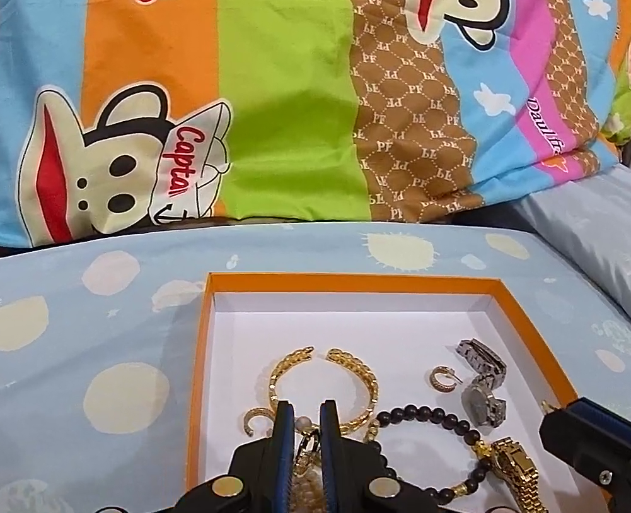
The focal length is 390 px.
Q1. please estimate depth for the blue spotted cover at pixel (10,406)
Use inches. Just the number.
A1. 6

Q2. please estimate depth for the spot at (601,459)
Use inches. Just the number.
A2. 4

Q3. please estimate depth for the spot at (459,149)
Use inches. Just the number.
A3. 16

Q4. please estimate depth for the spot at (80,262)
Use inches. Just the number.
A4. 11

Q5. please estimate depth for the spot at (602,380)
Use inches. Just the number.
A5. 9

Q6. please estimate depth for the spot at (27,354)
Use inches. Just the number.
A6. 7

